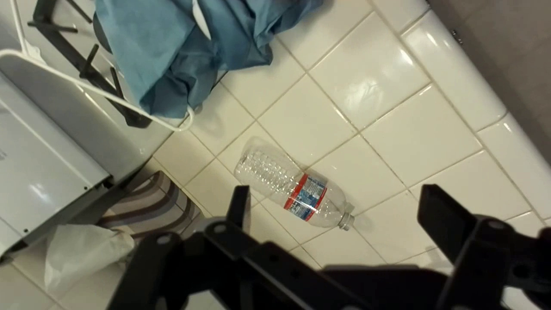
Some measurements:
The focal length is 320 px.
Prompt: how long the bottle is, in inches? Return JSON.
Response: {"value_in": 8.2}

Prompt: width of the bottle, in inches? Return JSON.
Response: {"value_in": 2.4}

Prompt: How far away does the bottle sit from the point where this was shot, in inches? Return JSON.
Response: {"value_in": 17.9}

